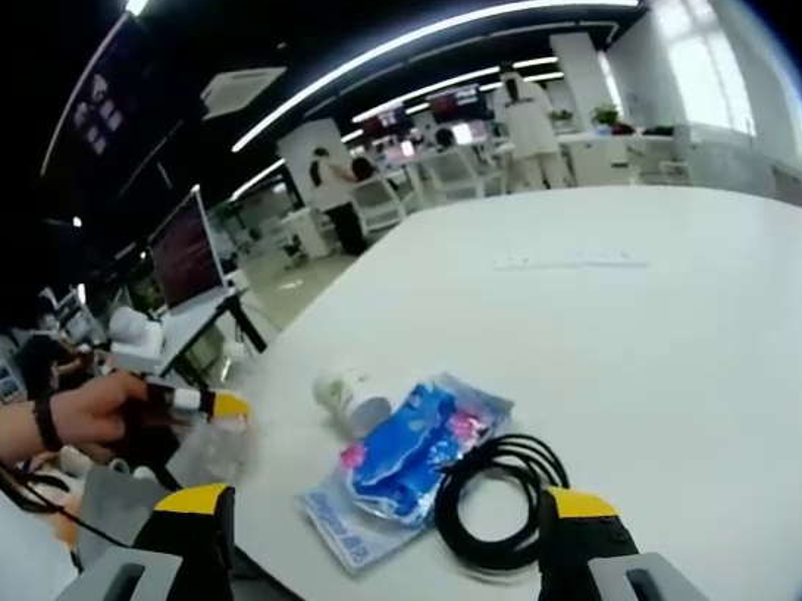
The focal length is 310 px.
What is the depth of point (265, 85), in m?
2.225
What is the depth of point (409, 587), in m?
0.191
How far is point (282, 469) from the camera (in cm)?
35.4
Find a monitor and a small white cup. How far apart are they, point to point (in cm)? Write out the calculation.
Monitor: at (185, 263), depth ≈ 61.9 cm
Small white cup: at (342, 390), depth ≈ 34.0 cm
Offset across the image ≈ 48.0 cm
Depth offset = 61.9 - 34.0 = 27.9 cm
Total distance = sqrt(offset across the image^2 + depth offset^2) = sqrt(48.0^2 + 27.9^2) = 55.5 cm
